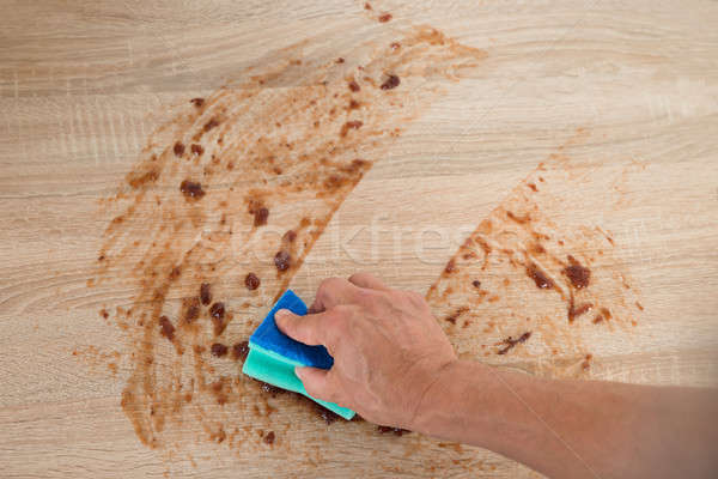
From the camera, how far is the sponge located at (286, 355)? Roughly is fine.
Looks like 50 cm.

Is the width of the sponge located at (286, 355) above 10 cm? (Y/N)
N

